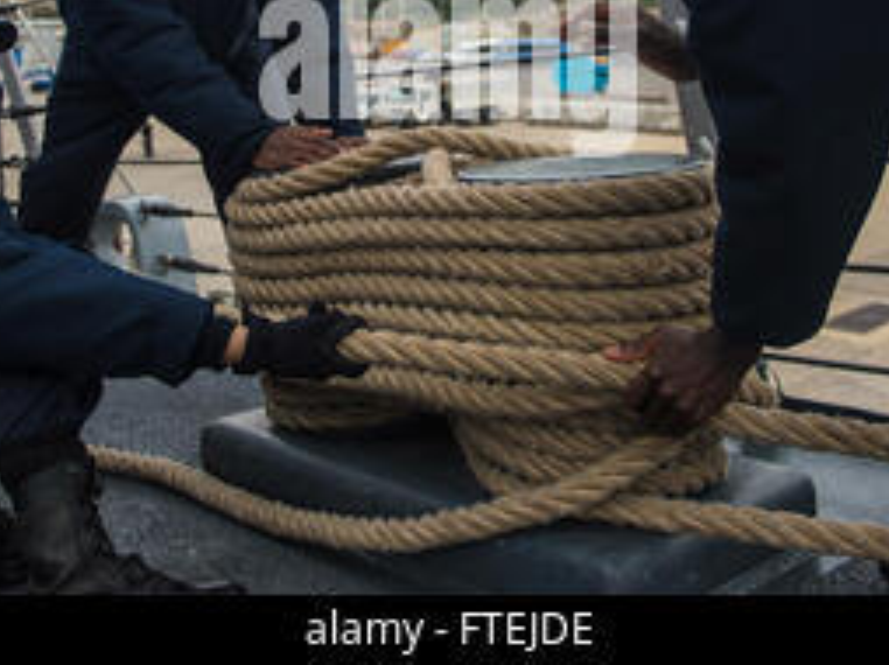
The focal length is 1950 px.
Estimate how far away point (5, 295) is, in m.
2.376
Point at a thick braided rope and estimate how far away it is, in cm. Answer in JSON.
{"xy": [544, 372], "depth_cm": 238.1}
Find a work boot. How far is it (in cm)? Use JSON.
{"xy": [82, 540], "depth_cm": 236.9}
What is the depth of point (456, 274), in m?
2.518
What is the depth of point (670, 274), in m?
2.462
